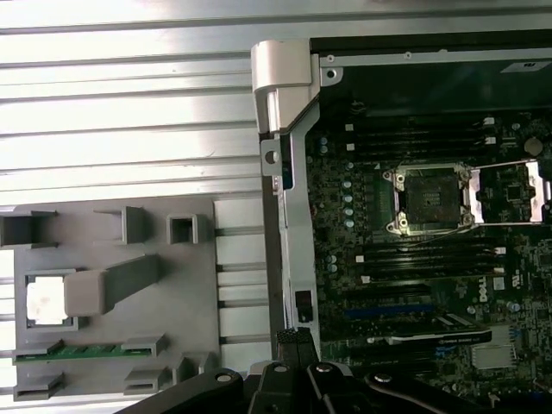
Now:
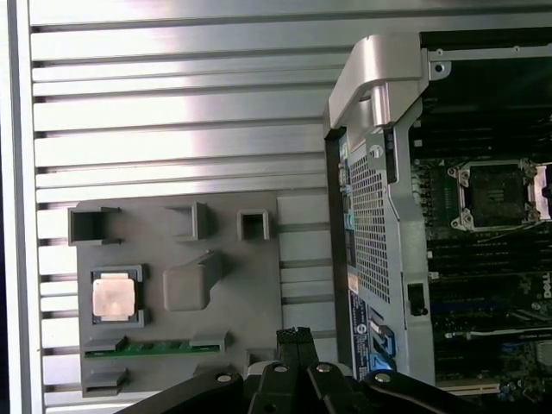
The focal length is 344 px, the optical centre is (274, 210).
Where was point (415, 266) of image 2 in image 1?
[303, 273]
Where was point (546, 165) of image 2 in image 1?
[480, 168]
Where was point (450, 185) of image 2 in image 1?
[386, 188]
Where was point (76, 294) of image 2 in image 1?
[13, 298]
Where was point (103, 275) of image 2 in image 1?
[37, 279]
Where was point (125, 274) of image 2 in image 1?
[60, 278]
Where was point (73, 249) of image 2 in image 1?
[10, 253]
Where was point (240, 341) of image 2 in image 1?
[176, 345]
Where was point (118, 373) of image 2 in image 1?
[53, 376]
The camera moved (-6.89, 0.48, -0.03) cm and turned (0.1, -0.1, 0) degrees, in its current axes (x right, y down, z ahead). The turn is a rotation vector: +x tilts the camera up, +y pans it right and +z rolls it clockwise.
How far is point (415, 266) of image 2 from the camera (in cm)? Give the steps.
Same point in image 1: (303, 273)
Lens distortion: small
With the camera's turn undone = (303, 273) rotated by (-0.1, 0.1, 0) degrees = (304, 274)
Disparity in x = 304 − 415 = -111 px
Pixels from centre = 304 − 274 = 30 px
Depth = (focal length × move right − pixels from centre × move ahead) / disparity = (344 × (-6.89) − 30 × (-0.03)) / (-111) = (-2370.16 − (-0.9)) / (-111) = -2369.26 / (-111) = 21.3 cm
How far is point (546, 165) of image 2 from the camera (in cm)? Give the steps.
Same point in image 1: (480, 168)
Lens distortion: small
With the camera's turn undone = (480, 168) rotated by (-0.1, 0.1, 0) degrees = (481, 169)
Disparity in x = 481 − 546 = -65 px
Pixels from centre = 481 − 274 = 207 px
Depth = (focal length × move right − pixels from centre × move ahead) / disparity = (344 × (-6.89) − 207 × (-0.03)) / (-65) = (-2370.16 − (-6.21)) / (-65) = -2363.95 / (-65) = 36.4 cm
